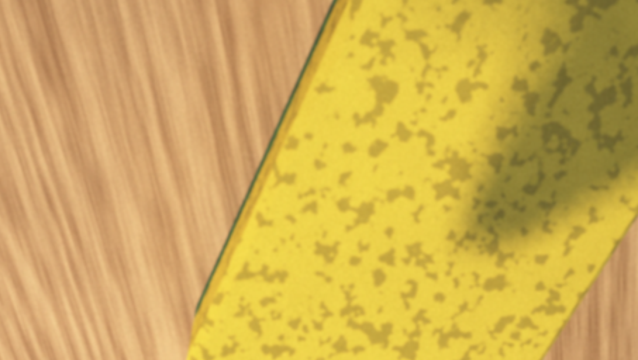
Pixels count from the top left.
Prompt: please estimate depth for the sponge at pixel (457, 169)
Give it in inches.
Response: About 5.0 inches.

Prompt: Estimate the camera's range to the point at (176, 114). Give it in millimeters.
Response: About 146 millimeters.

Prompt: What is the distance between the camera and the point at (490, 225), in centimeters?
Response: About 13.2 centimeters.

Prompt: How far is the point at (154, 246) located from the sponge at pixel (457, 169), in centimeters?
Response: About 6.8 centimeters.

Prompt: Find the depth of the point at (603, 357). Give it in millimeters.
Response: About 171 millimeters.

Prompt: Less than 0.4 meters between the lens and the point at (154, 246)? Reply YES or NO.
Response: YES.

